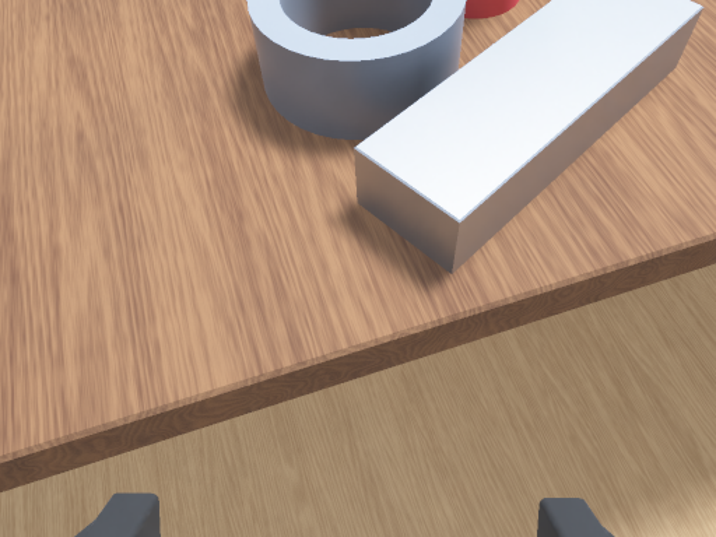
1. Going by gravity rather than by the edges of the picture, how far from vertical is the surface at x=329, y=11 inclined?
about 0°
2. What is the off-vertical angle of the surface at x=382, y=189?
about 0°
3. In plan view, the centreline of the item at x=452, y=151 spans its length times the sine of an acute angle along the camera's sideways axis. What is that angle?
about 49°
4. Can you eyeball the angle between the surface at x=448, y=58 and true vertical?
about 1°
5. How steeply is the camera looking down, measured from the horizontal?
about 56°
